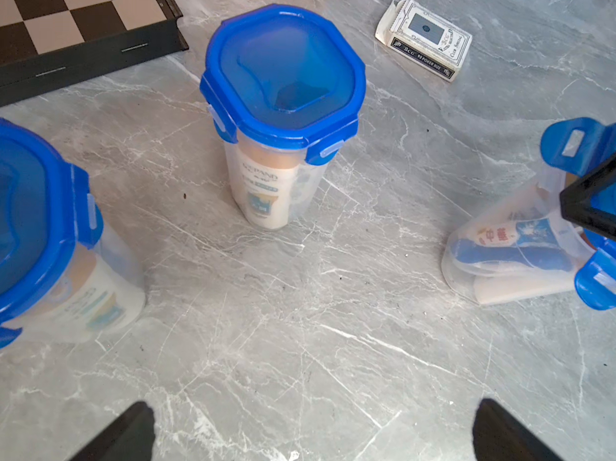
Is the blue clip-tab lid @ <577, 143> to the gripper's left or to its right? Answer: Should be right.
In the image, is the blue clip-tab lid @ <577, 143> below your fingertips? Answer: No.
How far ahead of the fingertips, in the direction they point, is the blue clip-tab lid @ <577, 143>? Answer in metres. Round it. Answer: Looks like 0.12m.
